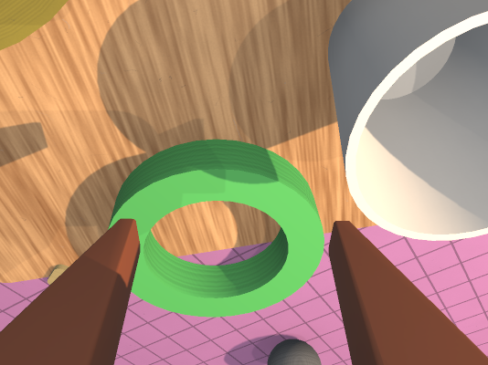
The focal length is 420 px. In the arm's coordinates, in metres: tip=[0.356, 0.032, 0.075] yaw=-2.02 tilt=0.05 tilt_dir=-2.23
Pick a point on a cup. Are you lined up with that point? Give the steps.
Cup: at (439, 109)
Where the gripper would land: (225, 78)
Gap right in the picture ≈ 0.091 m
Gap up in the picture ≈ -0.006 m
Picture right, in the arm's axes = (cos(yaw), sin(yaw)) = (cos(-2.02), sin(-2.02)) = (-0.434, -0.901)
Picture up, in the arm's axes = (-sin(yaw), cos(yaw)) = (0.901, -0.434)
Move = gap right × picture right + gap up × picture up = 0.091 × (-0.434, -0.901) + (-0.006) × (0.901, -0.434) = (-0.045, -0.079) m
Goal = tip + move = (0.356, 0.032) + (-0.045, -0.079) = (0.311, -0.047) m
Distance to move = √((-0.045)² + (-0.079)²) = 0.091 m
Lined up (within 0.02 m)? 0.091 ≥ 0.02, so no
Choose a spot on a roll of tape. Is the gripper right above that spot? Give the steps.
Roll of tape: at (230, 182)
Where the gripper would land: (225, 78)
Gap right in the picture ≈ 0.002 m
Gap up in the picture ≈ -0.040 m
Picture right, in the arm's axes = (cos(yaw), sin(yaw)) = (cos(-2.02), sin(-2.02)) = (-0.434, -0.901)
Picture up, in the arm's axes = (-sin(yaw), cos(yaw)) = (0.901, -0.434)
Move = gap right × picture right + gap up × picture up = 0.002 × (-0.434, -0.901) + (-0.040) × (0.901, -0.434) = (-0.037, 0.016) m
Goal = tip + move = (0.356, 0.032) + (-0.037, 0.016) = (0.319, 0.048) m
Distance to move = √((-0.037)² + 0.016²) = 0.040 m
Lined up (within 0.02 m)? 0.040 ≥ 0.02, so no
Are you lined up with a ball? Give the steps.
Ball: at (294, 364)
Where the gripper would land: (225, 78)
Gap right in the picture ≈ 0.045 m
Gap up in the picture ≈ -0.202 m
Picture right, in the arm's axes = (cos(yaw), sin(yaw)) = (cos(-2.02), sin(-2.02)) = (-0.434, -0.901)
Picture up, in the arm's axes = (-sin(yaw), cos(yaw)) = (0.901, -0.434)
Move = gap right × picture right + gap up × picture up = 0.045 × (-0.434, -0.901) + (-0.202) × (0.901, -0.434) = (-0.202, 0.047) m
Goal = tip + move = (0.356, 0.032) + (-0.202, 0.047) = (0.154, 0.079) m
Distance to move = √((-0.202)² + 0.047²) = 0.207 m
Lined up (within 0.02 m)? 0.207 ≥ 0.02, so no
